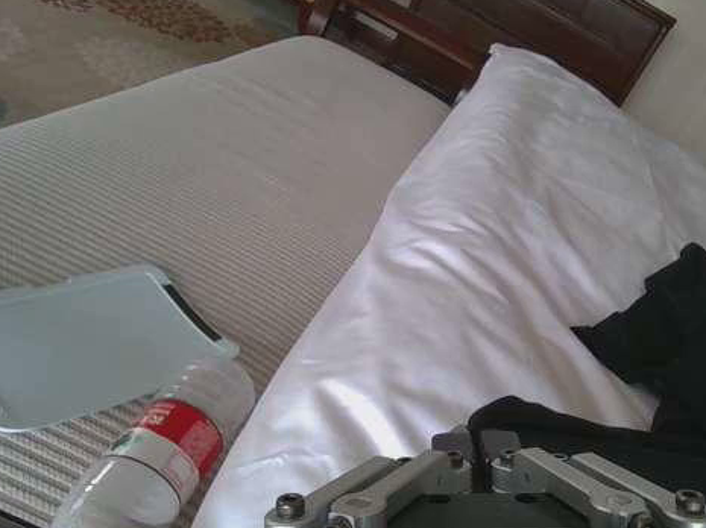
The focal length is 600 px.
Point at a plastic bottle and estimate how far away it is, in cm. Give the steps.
Position in the image: (140, 486)
Edges: (127, 431), (192, 490)
Size in pixels = sqrt((192 - 127)**2 + (490 - 431)**2) = 88 px
True size ~ 5.9 cm
Distance = focal length * true size / size in pixels = 600 * 5.9 / 88 = 40.2 cm
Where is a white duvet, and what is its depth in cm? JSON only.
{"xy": [524, 228], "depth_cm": 65.1}
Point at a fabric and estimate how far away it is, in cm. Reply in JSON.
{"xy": [201, 172], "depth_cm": 78.5}
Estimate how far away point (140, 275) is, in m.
0.585
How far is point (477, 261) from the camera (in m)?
0.542
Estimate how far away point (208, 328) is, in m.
0.567
